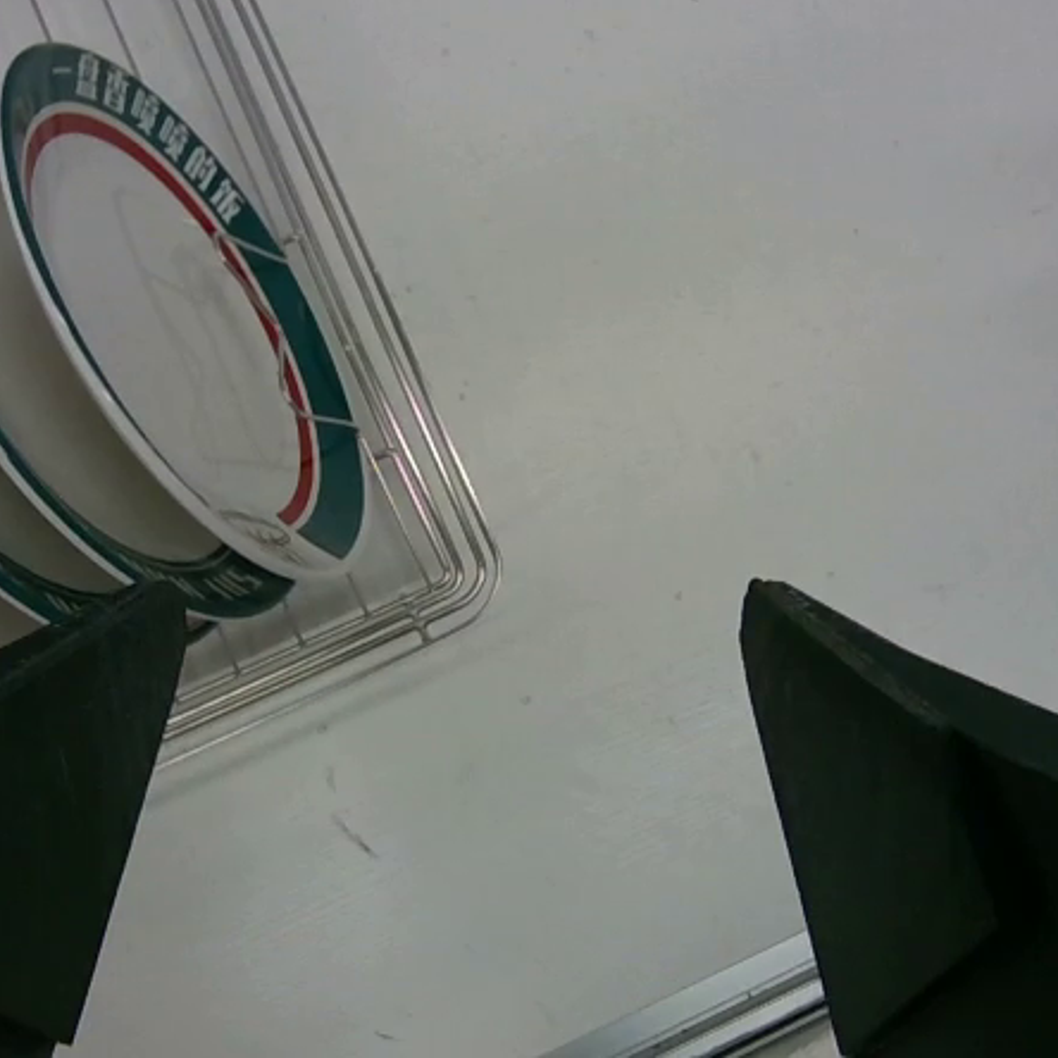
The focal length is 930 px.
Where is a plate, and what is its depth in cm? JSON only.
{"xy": [232, 313], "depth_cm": 37.6}
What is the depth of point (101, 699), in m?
0.121
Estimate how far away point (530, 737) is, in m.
0.419
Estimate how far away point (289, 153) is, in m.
0.446
